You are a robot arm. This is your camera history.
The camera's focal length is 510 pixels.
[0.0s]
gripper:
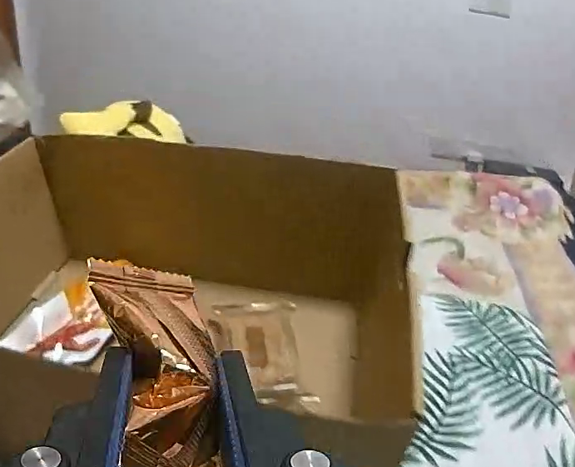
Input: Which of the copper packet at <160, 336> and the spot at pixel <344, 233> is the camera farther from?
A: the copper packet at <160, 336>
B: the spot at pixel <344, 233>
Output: B
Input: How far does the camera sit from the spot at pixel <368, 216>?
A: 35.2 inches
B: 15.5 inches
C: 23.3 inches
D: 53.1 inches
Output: B
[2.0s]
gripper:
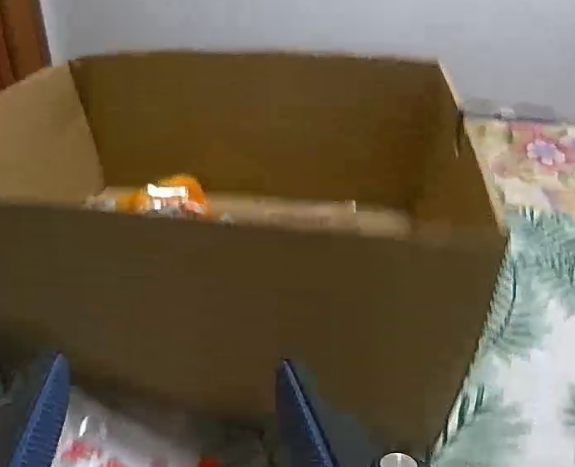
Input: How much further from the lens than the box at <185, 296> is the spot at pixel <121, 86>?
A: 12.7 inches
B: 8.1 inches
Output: B
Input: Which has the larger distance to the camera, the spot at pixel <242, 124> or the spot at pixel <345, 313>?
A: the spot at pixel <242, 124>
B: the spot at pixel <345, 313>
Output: A
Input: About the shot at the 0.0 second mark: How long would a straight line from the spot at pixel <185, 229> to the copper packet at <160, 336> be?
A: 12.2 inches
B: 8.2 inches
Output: A
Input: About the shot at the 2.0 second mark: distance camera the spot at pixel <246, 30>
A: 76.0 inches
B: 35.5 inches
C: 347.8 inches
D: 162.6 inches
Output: A
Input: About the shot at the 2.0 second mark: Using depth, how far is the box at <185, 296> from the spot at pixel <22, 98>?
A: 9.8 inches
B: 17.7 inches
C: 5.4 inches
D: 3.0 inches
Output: A
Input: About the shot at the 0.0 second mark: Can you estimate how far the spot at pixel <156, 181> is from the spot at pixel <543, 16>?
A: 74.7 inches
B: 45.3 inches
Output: A
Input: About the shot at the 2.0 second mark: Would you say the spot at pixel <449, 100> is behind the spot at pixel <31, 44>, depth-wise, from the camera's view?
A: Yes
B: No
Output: B
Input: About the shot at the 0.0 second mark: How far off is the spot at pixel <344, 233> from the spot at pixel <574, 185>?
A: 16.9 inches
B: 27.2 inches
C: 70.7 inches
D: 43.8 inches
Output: C
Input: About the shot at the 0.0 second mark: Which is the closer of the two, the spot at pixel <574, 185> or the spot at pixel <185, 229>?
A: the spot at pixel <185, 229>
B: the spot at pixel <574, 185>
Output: A
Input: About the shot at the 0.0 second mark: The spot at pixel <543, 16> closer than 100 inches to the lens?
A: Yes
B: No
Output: A
